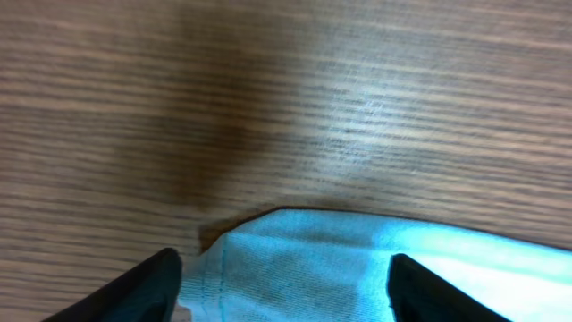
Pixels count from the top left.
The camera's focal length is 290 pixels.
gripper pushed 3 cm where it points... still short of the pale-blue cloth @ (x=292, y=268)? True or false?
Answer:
False
